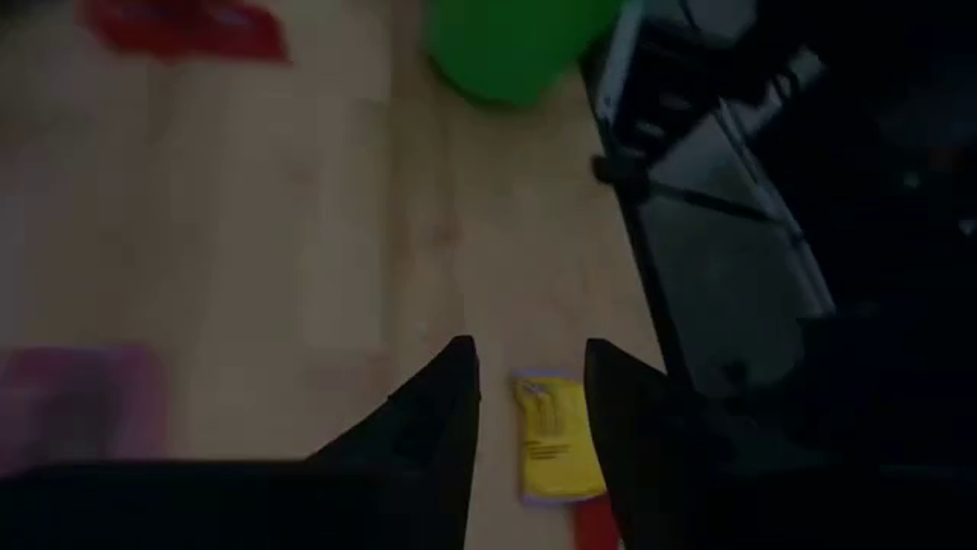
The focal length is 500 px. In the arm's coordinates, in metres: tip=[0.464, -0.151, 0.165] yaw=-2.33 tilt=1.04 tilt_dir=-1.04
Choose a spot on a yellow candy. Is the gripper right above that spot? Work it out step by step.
Yellow candy: pixel (545, 439)
Going straight down, the gripper lands at: (370, 507)
Offset right in the image ≈ 0.085 m
Offset up in the image ≈ 0.038 m
Image right, in the arm's axes = (cos(yaw), sin(yaw)) = (cos(-2.33), sin(-2.33)) = (-0.688, -0.725)
Image up, in the arm's axes = (-sin(yaw), cos(yaw)) = (0.725, -0.688)
Move = offset right × image right + offset up × image up = 0.085 × (-0.688, -0.725) + 0.038 × (0.725, -0.688) = (-0.031, -0.088) m
Goal = tip + move = (0.464, -0.151) + (-0.031, -0.088) = (0.433, -0.239) m
Distance to move = √((-0.031)² + (-0.088)²) = 0.093 m
Lined up (within 0.02 m)? 0.093 ≥ 0.02, so no
